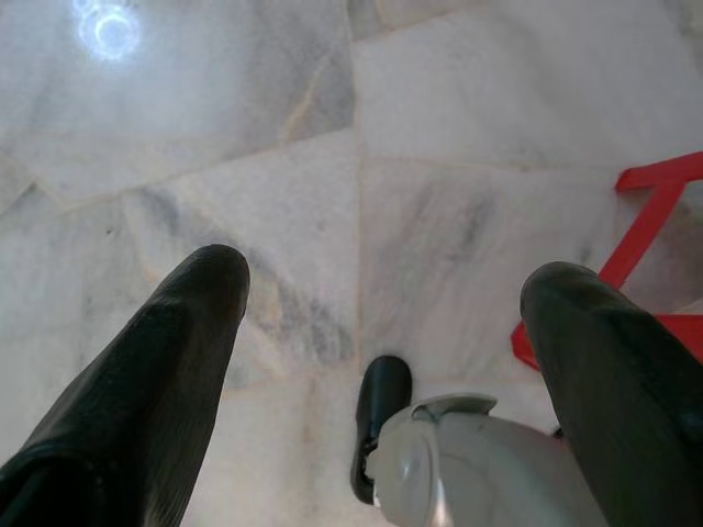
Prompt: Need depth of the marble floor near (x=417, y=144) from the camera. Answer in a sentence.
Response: Relative to the camera, the marble floor near (x=417, y=144) sits at a depth of 0.653 m.

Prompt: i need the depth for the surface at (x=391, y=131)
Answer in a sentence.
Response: In this image, the depth of the surface at (x=391, y=131) is roughly 0.654 m.

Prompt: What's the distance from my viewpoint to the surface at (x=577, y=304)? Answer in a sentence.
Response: The surface at (x=577, y=304) appears at a camera distance of 0.081 m.

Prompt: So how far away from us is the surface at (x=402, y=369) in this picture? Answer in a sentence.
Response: Measured from the camera, the surface at (x=402, y=369) is 0.612 m away.

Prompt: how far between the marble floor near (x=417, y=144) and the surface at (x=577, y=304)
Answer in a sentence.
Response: The marble floor near (x=417, y=144) and the surface at (x=577, y=304) are 0.603 m apart.

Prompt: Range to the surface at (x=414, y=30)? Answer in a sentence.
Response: The surface at (x=414, y=30) lies at roughly 0.669 m from the camera.

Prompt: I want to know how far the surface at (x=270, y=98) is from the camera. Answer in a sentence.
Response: Relative to the camera, the surface at (x=270, y=98) sits at a depth of 0.652 m.

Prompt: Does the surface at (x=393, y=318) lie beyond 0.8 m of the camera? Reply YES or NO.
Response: NO.

